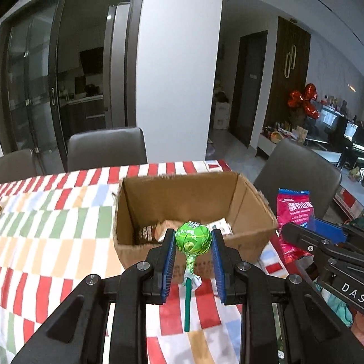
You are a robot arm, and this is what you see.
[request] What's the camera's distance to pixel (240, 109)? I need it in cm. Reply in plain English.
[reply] Along the camera's viewing axis, pixel (240, 109) is 294.4 cm out.
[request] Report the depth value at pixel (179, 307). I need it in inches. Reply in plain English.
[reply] Pixel (179, 307) appears at a camera distance of 9.6 in.
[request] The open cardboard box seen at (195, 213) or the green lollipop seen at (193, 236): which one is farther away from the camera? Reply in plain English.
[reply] Of the two, the open cardboard box seen at (195, 213) and the green lollipop seen at (193, 236), the farther is the open cardboard box.
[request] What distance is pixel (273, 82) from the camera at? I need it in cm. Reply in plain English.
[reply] Relative to the camera, pixel (273, 82) sits at a depth of 185.0 cm.
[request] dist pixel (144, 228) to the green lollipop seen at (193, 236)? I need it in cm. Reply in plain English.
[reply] The distance from pixel (144, 228) to the green lollipop seen at (193, 236) is 27.7 cm.
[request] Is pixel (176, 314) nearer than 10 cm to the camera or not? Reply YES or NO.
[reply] NO
